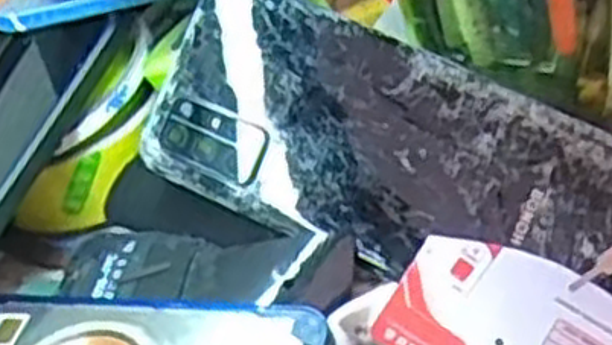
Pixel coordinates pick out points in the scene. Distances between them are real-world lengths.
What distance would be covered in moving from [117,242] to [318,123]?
8.3cm

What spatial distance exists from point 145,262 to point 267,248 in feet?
0.143

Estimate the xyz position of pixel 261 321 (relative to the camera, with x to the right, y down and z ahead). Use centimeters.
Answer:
(-1.3, 4.3, 31.2)

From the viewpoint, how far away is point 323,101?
0.337m

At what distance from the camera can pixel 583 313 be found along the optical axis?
306mm

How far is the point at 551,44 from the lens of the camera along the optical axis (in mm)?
334

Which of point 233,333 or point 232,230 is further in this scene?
point 232,230

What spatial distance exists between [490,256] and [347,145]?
57 millimetres

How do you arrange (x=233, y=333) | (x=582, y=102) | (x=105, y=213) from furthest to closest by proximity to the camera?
(x=105, y=213) → (x=582, y=102) → (x=233, y=333)

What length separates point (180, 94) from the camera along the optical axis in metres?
0.350

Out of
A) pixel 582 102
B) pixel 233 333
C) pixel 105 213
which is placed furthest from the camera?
pixel 105 213

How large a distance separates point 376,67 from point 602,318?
0.341ft

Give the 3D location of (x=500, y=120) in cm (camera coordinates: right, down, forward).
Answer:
(6.0, -1.6, 32.5)

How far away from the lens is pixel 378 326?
316 millimetres

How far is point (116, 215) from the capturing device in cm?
39.2

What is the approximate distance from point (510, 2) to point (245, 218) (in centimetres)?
10.9

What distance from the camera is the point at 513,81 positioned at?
34.9 cm

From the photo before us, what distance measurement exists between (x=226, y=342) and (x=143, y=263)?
5.6cm

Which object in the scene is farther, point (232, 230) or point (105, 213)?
point (105, 213)

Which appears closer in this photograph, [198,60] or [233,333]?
[233,333]

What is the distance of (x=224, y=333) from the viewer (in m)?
0.313

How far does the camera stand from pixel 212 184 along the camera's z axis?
0.347 m

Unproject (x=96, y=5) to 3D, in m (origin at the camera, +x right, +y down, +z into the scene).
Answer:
(-0.074, -0.059, 0.383)
